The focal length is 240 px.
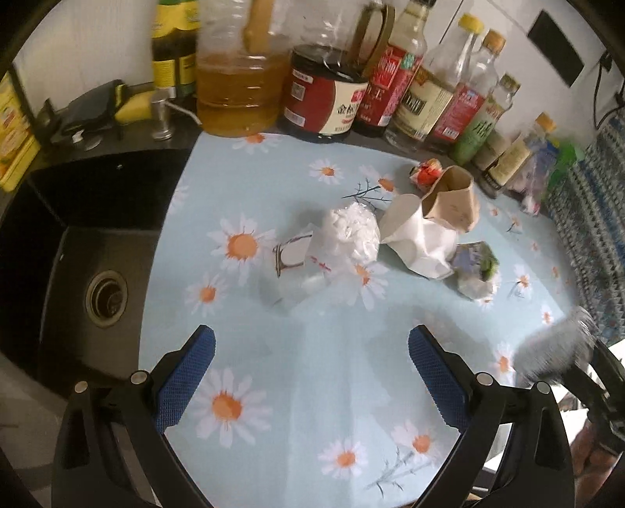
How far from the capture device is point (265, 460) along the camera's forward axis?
0.13m

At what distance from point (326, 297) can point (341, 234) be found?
0.177 feet

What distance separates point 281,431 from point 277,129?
1.091ft

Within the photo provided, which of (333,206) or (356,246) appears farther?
(333,206)

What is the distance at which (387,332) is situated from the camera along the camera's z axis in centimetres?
19.9

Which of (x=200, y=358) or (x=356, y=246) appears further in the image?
(x=356, y=246)

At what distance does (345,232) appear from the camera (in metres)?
0.19

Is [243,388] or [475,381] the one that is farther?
[243,388]

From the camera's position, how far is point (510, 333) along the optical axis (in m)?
0.23

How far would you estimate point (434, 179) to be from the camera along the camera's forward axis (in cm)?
25.4

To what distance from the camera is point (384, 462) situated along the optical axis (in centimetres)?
14.6

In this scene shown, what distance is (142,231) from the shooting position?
368mm

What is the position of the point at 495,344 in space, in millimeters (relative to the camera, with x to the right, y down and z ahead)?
(220, 100, 218)

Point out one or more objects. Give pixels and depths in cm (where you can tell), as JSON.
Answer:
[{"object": "white paper cup", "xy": [420, 242], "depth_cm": 18.6}, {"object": "green-and-white wrapper", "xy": [477, 270], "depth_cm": 18.9}, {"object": "brown paper cup", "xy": [453, 199], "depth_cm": 22.7}, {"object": "clear plastic bag", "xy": [297, 270]}, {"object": "red wrapper", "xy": [428, 172], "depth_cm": 25.6}, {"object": "white crumpled plastic ball", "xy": [354, 231], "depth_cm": 18.6}]

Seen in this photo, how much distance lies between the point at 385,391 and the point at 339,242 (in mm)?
131

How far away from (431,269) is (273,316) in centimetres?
14.9

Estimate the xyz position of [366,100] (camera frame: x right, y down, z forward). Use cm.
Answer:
(7.1, -21.6, 26.7)

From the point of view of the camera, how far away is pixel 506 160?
27.6 centimetres
